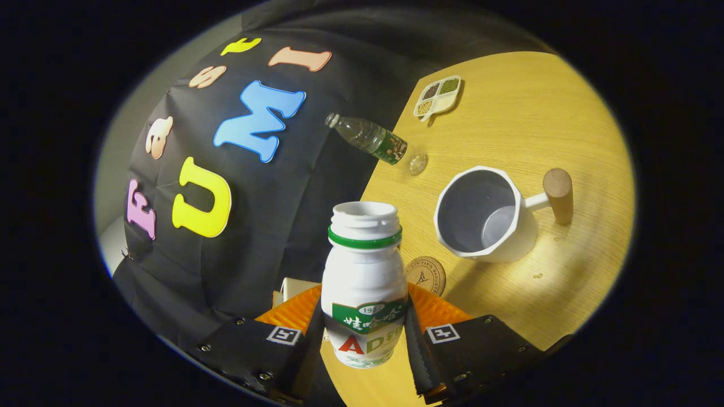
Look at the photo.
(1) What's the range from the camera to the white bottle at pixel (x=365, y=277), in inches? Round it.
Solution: 4 in
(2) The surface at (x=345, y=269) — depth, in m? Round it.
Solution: 0.09 m
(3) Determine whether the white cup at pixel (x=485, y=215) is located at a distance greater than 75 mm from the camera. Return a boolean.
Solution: true
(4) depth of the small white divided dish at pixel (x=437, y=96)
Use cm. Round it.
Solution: 38 cm
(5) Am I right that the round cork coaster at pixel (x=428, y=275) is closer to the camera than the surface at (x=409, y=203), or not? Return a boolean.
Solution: true
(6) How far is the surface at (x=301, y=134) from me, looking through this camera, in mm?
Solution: 583 mm
